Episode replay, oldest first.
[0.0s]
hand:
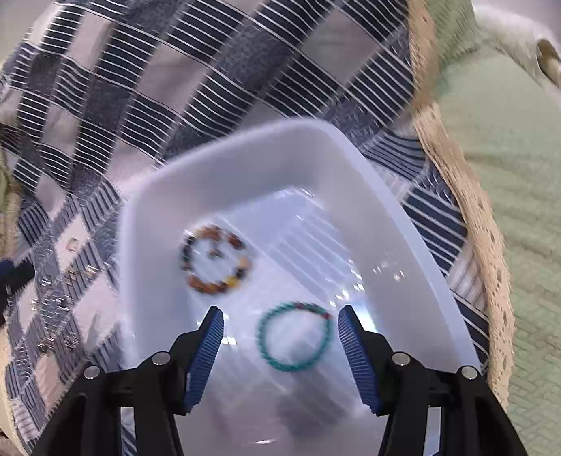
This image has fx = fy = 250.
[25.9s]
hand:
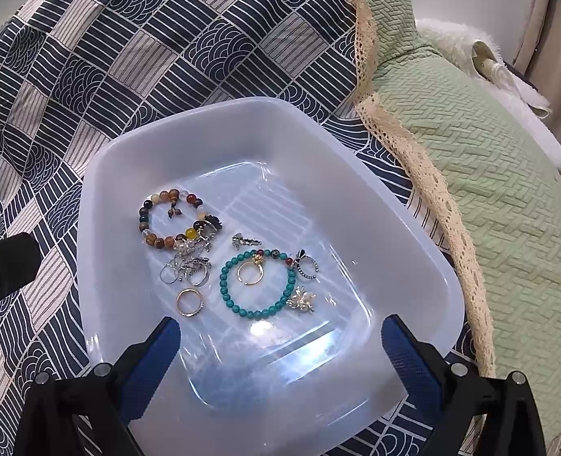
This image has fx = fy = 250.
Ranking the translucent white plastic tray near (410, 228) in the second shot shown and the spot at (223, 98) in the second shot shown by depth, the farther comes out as the spot at (223, 98) in the second shot shown.
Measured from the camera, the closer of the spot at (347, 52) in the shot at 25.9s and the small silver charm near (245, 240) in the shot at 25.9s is the small silver charm near (245, 240) in the shot at 25.9s.
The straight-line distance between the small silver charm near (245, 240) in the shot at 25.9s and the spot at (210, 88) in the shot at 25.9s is 22 cm.
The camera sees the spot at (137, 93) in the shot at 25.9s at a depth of 26 cm.
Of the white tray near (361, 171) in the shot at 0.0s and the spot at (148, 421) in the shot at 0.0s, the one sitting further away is the white tray near (361, 171) in the shot at 0.0s.
